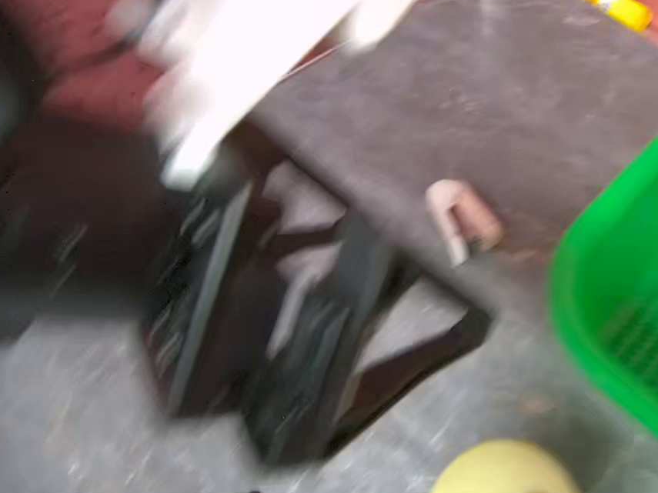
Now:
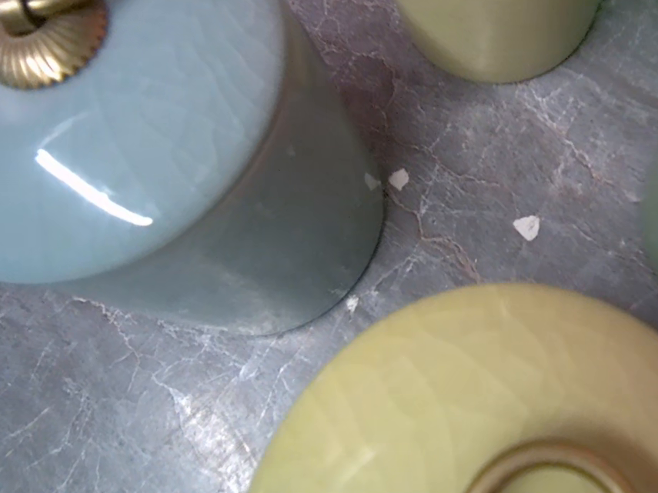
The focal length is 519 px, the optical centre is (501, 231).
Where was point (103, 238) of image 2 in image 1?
out of view
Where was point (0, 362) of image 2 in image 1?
out of view
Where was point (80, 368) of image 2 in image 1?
out of view
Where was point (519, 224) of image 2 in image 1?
out of view
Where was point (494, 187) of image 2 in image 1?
out of view
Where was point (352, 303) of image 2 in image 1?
out of view
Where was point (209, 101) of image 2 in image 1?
out of view
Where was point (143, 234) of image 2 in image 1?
out of view
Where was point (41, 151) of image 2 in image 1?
out of view
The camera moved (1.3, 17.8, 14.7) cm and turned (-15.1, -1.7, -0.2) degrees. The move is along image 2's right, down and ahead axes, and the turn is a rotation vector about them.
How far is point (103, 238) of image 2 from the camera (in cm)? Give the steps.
In image 1: out of view, so can't triangulate
Depth ~ 9.1 cm
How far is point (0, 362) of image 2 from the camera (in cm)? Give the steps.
In image 1: out of view, so can't triangulate
Depth ~ 17.2 cm
